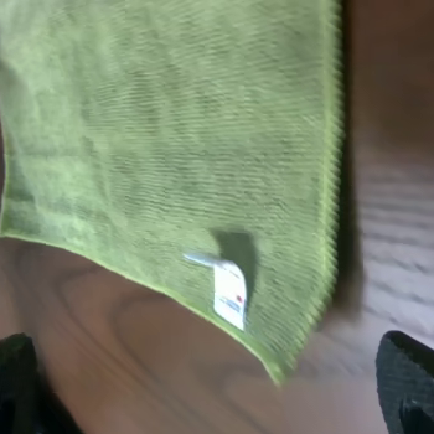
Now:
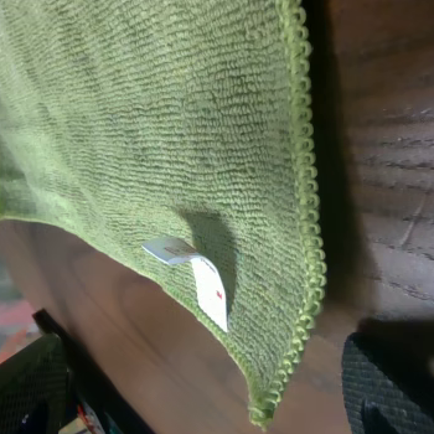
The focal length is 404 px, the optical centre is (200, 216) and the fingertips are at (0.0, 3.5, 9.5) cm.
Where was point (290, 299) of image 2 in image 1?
[306, 295]
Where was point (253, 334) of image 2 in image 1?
[269, 326]
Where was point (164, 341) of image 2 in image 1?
[156, 359]
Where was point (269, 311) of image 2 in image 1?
[285, 307]
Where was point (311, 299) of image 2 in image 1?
[325, 292]
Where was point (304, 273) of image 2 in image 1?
[319, 275]
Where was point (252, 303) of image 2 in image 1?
[268, 302]
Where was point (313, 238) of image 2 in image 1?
[330, 250]
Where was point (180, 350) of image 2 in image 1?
[172, 366]
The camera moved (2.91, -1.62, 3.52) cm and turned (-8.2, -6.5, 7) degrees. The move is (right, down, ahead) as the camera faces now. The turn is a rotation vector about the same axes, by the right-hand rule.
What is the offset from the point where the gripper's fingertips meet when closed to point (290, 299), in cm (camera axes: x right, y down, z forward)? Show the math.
In image 1: (306, 295)
Lens distortion: small
Without the rotation = (306, 295) rotated by (8.2, 6.5, -7) degrees = (360, 222)
Disparity in y = 222 - 299 = -77 px
Pixels from centre = 222 - 216 = 6 px
Depth = (focal length × move down - pixels from centre × move ahead) / disparity = (404 × (-1.62) - 6 × 3.52) / (-77) = (-654.48 - 21.12) / (-77) = -675.6 / (-77) = 8.8 cm
Right of the camera = (x - centre x) × depth / focal length = (290 - 200) × 8.8 / 404 = 2.0 cm
Down from the camera = (y - centre y) × depth / focal length = (299 - 216) × 8.8 / 404 = 1.8 cm
From the fingertips = (right, down, depth) - fingertips = (2.0, 1.8, 8.8) - (0.0, 3.5, 9.5) = (2.0, -1.7, -0.7) cm
Is that point where the fingertips would close? no
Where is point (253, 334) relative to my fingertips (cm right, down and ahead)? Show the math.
In image 1: (269, 326)
Lens distortion: small
Without the rotation = (269, 326) rotated by (8.2, 6.5, -7) degrees = (324, 256)
Disparity in y = 256 - 334 = -78 px
Pixels from centre = 256 - 216 = 40 px
Depth = (focal length × move down - pixels from centre × move ahead) / disparity = (404 × (-1.62) - 40 × 3.52) / (-78) = (-654.48 - 140.8) / (-78) = -795.28 / (-78) = 10.2 cm
Right of the camera = (x - centre x) × depth / focal length = (253 - 200) × 10.2 / 404 = 1.3 cm
Down from the camera = (y - centre y) × depth / focal length = (334 - 216) × 10.2 / 404 = 3.0 cm
From the fingertips = (right, down, depth) - fingertips = (1.3, 3.0, 10.2) - (0.0, 3.5, 9.5) = (1.3, -0.5, 0.7) cm
Is that point where the fingertips would close? maybe
